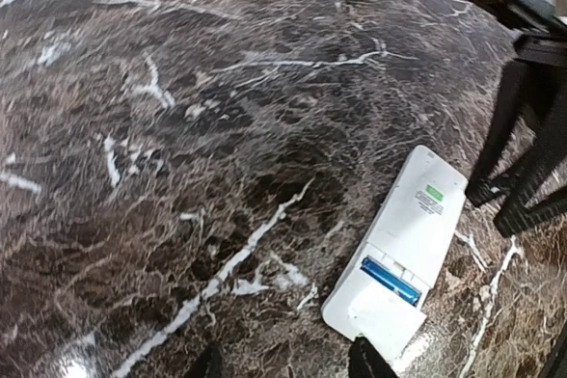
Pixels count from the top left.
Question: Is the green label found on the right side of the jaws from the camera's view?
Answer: yes

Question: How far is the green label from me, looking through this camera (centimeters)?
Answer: That's 22.0 centimetres.

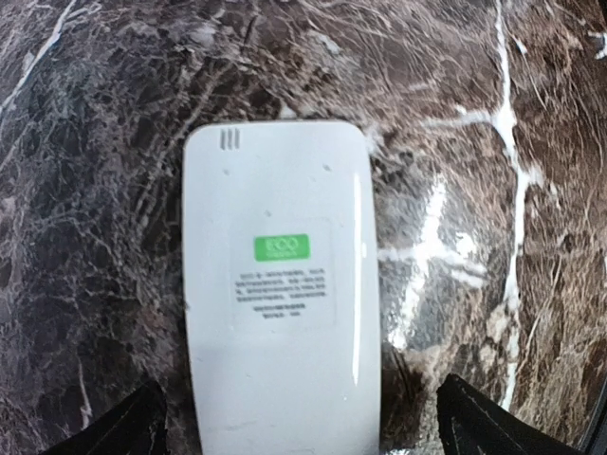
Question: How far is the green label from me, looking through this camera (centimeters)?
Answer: That's 8.7 centimetres.

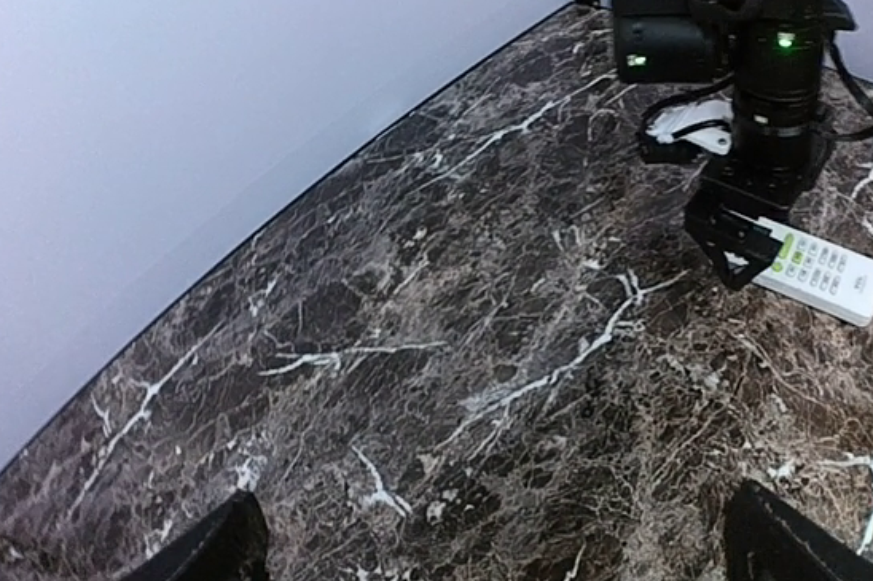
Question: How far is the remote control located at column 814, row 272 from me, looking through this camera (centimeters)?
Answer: That's 35.2 centimetres.

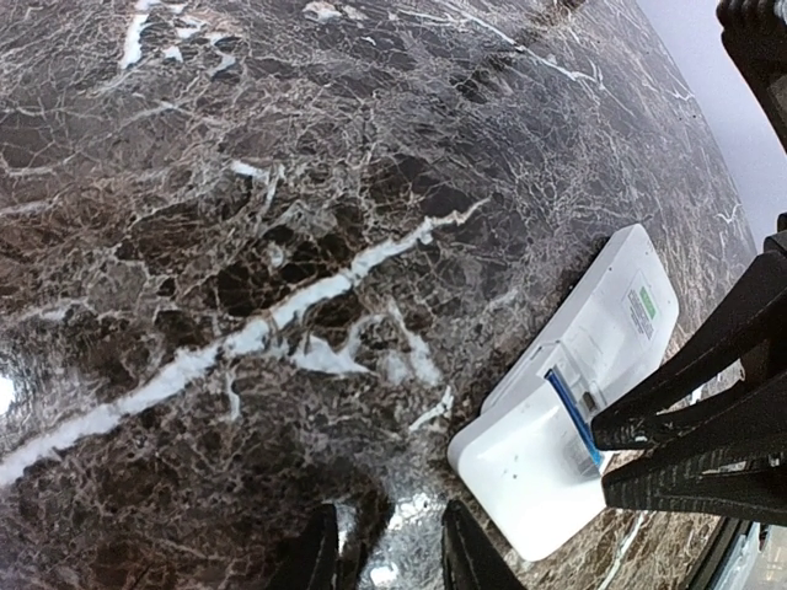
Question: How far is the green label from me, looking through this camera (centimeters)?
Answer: That's 16.3 centimetres.

